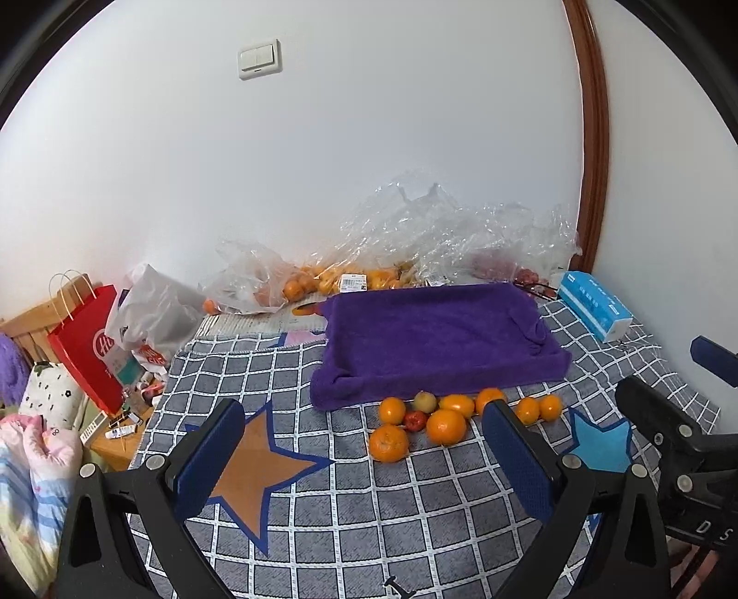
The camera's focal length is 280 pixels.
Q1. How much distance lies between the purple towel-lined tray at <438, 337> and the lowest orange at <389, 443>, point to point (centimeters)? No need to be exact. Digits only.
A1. 21

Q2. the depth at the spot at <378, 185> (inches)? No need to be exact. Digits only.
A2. 21

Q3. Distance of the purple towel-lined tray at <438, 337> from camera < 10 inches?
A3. no

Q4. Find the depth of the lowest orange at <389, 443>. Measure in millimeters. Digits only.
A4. 267

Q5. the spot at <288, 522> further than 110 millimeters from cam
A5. yes

